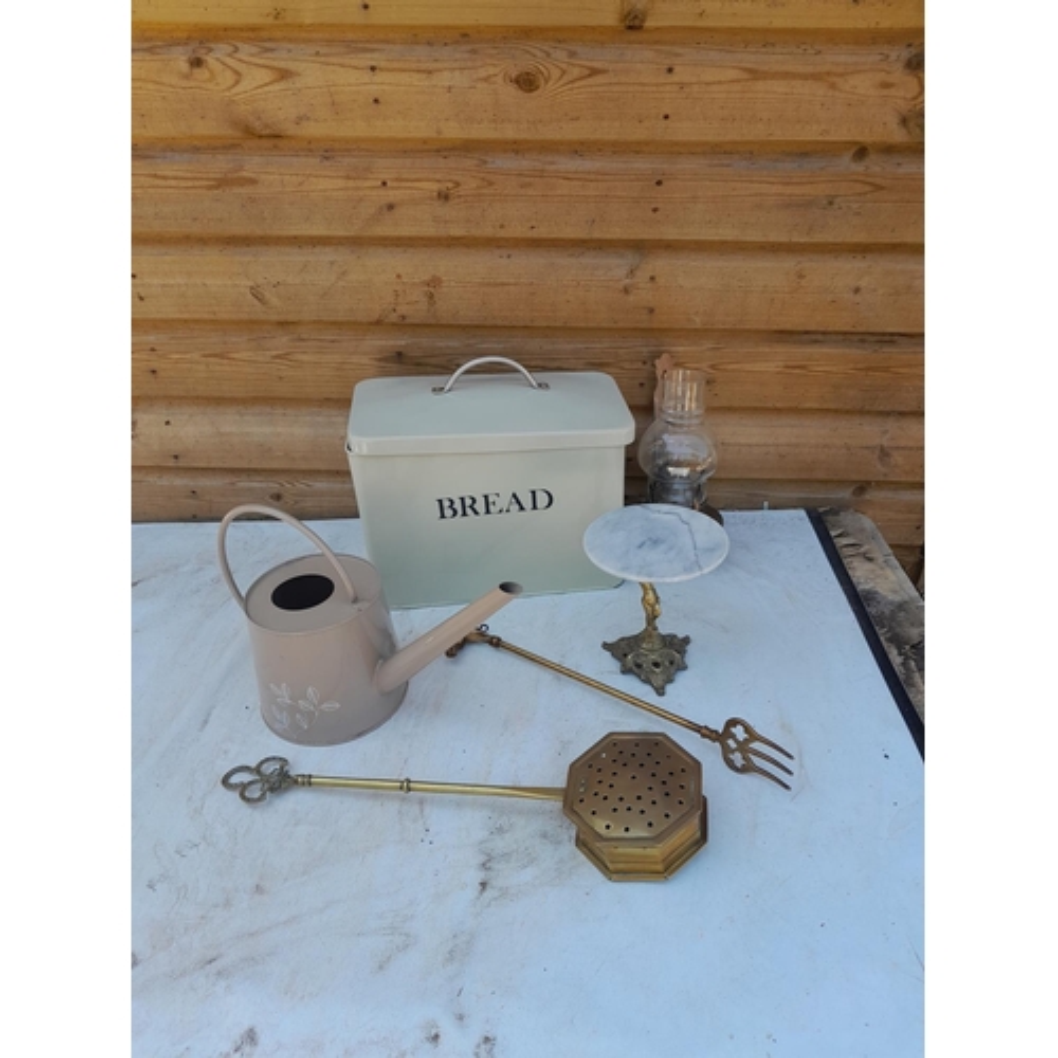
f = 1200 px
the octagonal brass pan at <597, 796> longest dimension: 0.5 metres.
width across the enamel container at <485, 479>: 0.3 metres.
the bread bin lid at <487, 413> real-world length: 0.3 metres.
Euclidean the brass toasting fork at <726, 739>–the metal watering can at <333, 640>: 0.4 metres.
